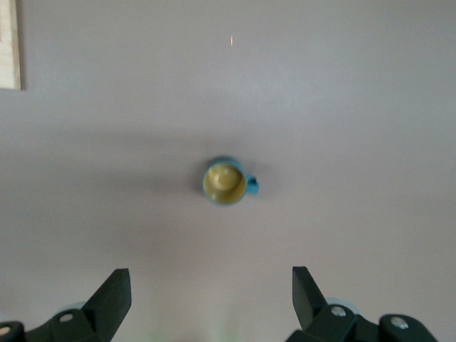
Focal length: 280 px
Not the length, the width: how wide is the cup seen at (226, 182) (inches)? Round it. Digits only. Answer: 4
